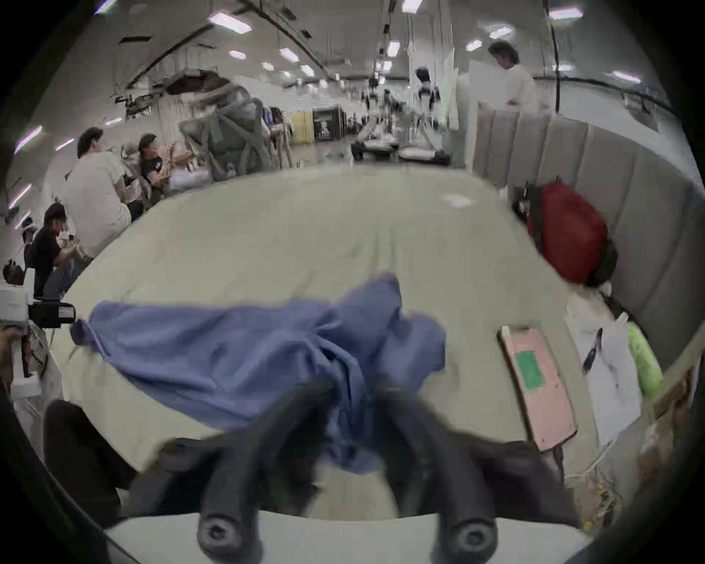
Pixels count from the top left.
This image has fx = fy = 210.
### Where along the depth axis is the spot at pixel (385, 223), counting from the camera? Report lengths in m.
0.427 m

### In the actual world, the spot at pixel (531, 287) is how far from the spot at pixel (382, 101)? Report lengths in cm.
364.8 cm

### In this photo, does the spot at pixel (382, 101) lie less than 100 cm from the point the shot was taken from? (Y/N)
N

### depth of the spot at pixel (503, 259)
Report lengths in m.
0.330 m

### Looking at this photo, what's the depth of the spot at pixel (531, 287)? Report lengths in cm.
27.4 cm

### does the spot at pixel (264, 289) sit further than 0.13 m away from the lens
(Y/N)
Y

